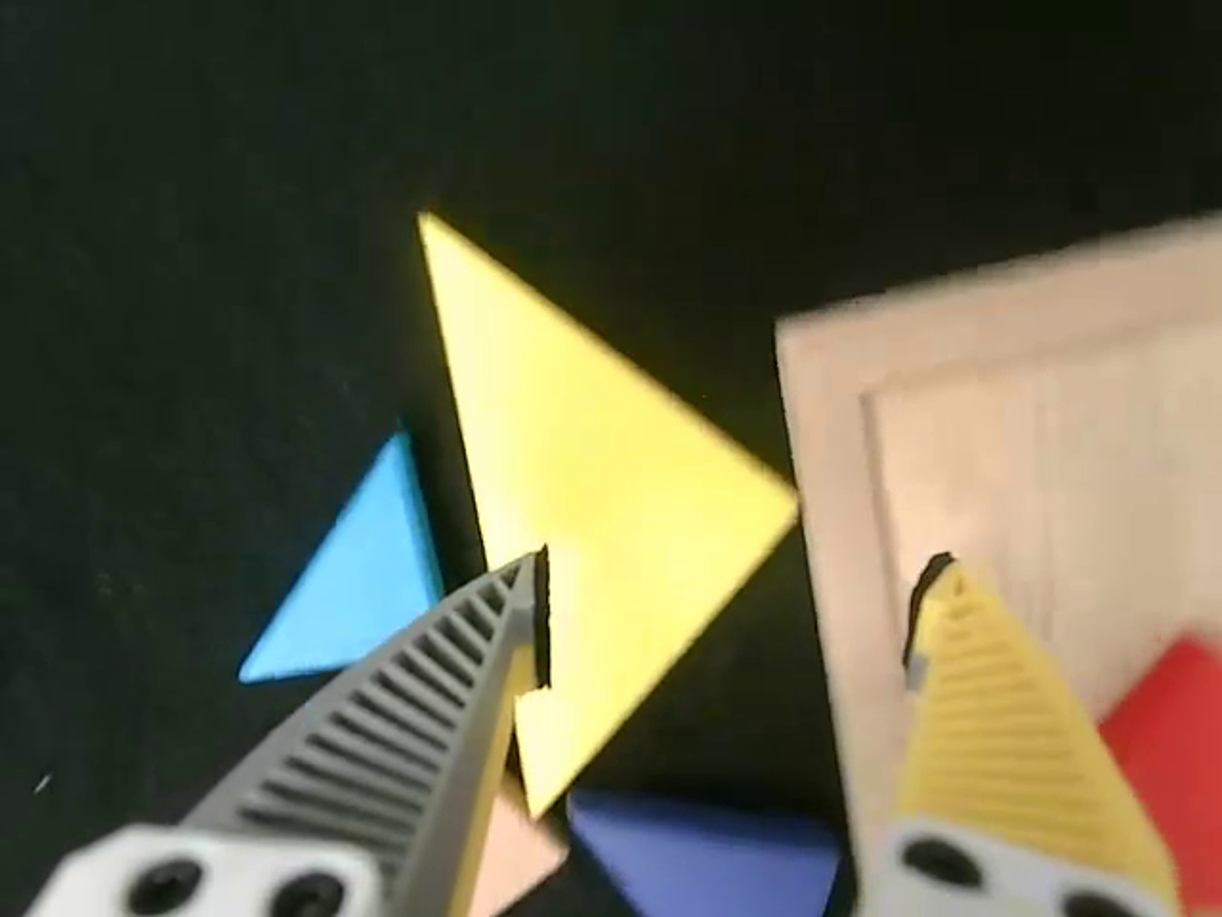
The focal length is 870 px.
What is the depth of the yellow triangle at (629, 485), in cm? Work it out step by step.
Physical size ~ 4.5 cm
Edges: (476, 515), (759, 460)
Size in the image = sqrt((759 - 476)**2 + (515 - 460)**2) = 288 px
Depth = focal length * physical size / size in the image = 870 * 4.5 / 288 = 13.6 cm
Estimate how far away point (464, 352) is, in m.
0.130
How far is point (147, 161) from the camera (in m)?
0.123
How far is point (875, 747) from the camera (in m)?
0.146
